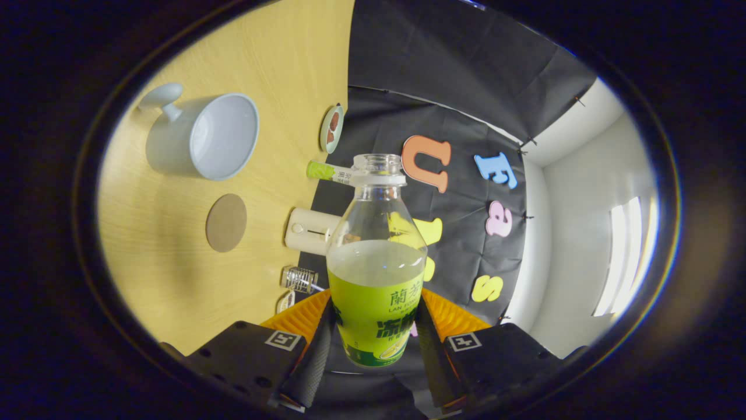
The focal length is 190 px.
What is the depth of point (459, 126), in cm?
100.6
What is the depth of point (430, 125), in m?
0.966
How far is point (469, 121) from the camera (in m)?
1.027
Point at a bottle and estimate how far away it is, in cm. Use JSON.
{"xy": [376, 251], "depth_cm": 9.4}
